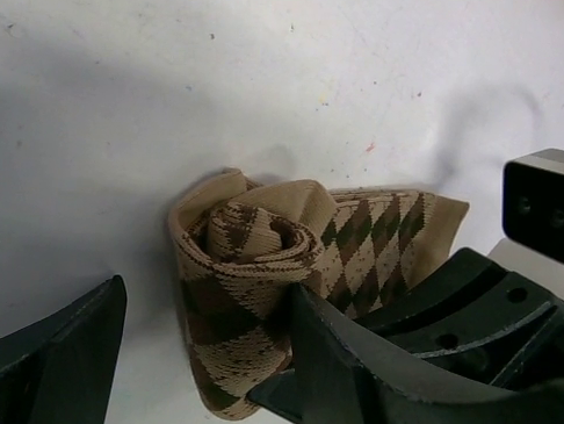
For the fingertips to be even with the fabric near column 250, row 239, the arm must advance 10 mm.
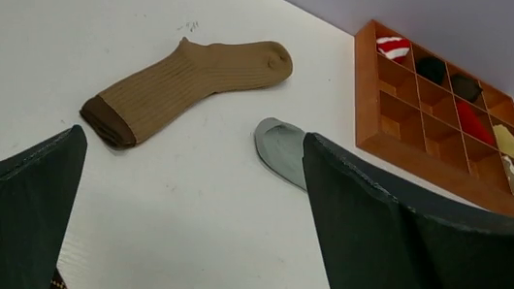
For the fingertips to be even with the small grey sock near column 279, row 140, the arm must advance 192 mm.
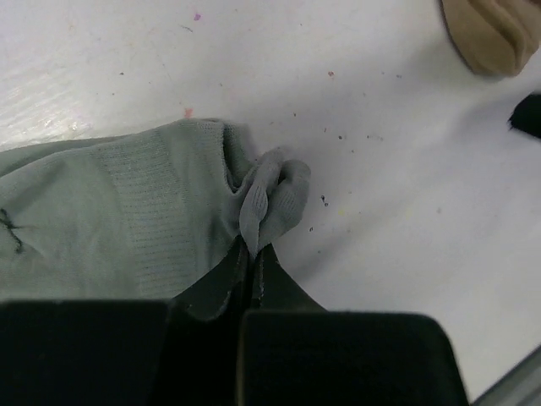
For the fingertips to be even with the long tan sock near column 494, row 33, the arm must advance 82 mm.
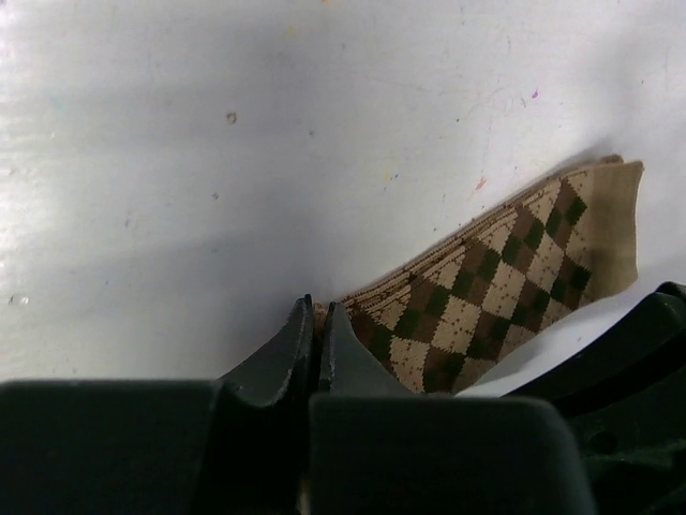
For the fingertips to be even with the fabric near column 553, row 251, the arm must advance 53 mm.
